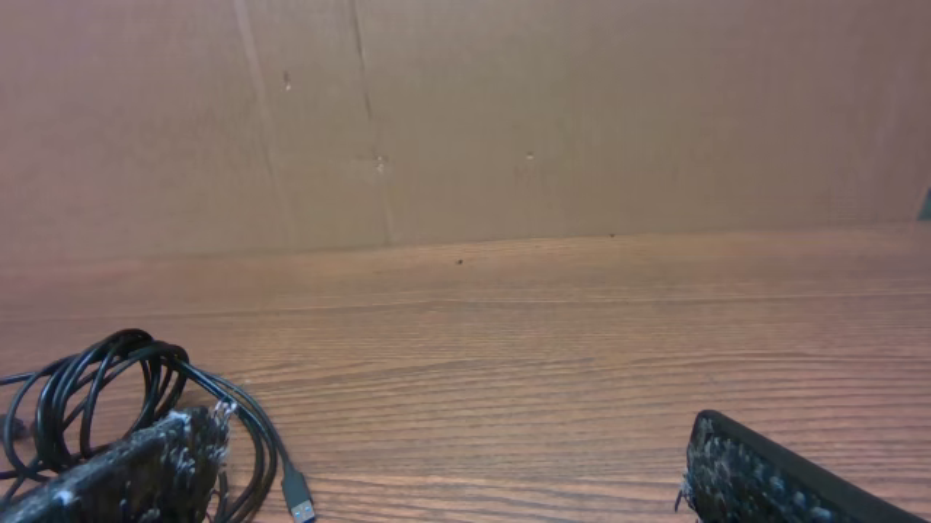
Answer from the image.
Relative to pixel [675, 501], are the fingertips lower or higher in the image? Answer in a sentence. In the image, the fingertips appear higher than pixel [675, 501].
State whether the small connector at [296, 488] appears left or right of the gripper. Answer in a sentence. To bring the tool in line with the small connector at [296, 488], nudge it left.
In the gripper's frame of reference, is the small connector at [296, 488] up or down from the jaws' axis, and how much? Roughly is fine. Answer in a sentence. Measured in the wrist cam image, the small connector at [296, 488]'s vertical distance from the end effector's aim line is 19 cm down.
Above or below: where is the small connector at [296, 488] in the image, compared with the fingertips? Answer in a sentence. In the image, the small connector at [296, 488] is below the fingertips.
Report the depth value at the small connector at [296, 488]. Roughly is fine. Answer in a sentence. The camera is separated from the small connector at [296, 488] by 30 cm.
